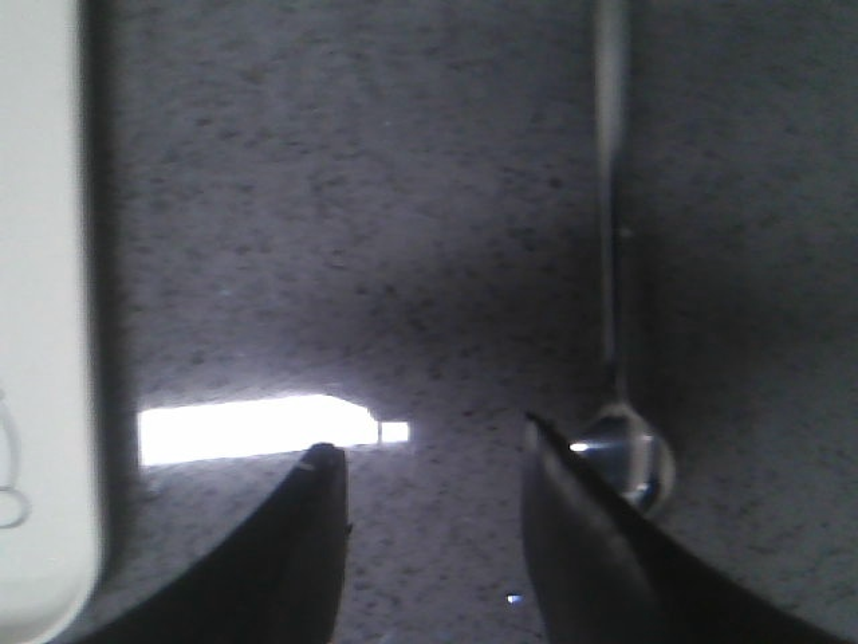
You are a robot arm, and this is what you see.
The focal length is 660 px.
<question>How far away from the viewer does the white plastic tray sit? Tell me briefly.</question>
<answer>Maybe 21.0 centimeters.</answer>
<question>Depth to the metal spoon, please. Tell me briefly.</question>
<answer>Depth: 20.6 centimeters.</answer>
